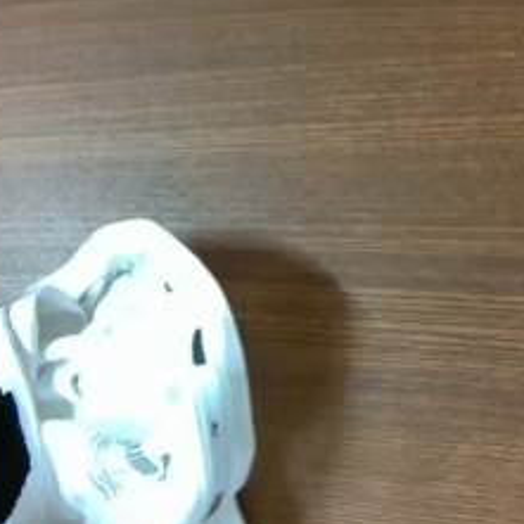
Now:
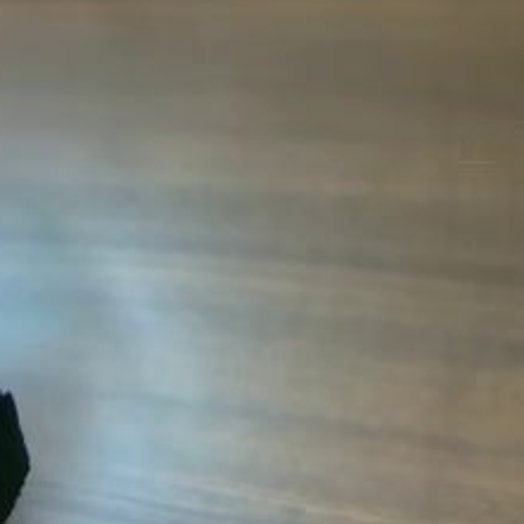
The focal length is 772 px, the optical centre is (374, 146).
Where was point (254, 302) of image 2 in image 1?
hidden
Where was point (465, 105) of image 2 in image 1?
out of view
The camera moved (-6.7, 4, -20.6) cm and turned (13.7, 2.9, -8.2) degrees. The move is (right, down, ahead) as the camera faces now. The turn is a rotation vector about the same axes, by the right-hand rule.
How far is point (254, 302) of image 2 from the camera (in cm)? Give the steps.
In image 1: hidden, so can't triangulate
Depth ≈ 49.6 cm
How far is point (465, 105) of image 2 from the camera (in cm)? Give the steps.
In image 1: out of view, so can't triangulate
Depth ≈ 54.3 cm
